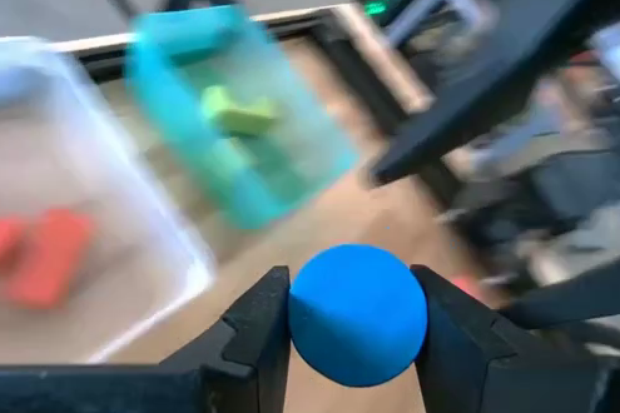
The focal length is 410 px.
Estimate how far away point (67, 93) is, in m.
0.255
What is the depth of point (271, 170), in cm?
39.1
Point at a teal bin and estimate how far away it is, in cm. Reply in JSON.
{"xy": [202, 49], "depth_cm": 38.7}
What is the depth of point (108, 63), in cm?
32.2
